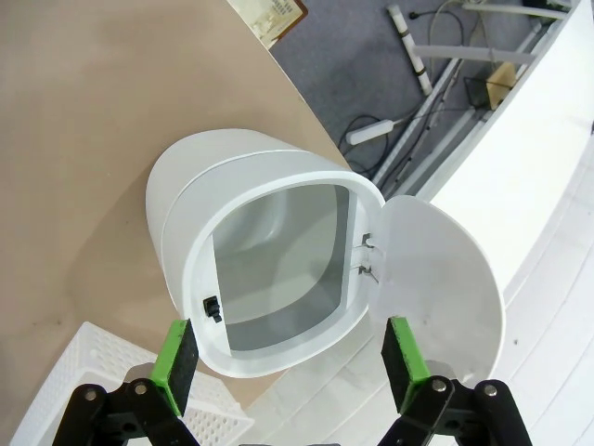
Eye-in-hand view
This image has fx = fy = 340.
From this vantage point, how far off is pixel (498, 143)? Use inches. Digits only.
20.1
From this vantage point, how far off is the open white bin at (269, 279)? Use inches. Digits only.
11.3
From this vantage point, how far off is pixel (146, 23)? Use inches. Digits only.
7.6
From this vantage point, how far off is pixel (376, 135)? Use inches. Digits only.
57.7
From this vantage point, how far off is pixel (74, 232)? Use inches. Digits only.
9.1
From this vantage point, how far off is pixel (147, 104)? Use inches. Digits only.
8.8
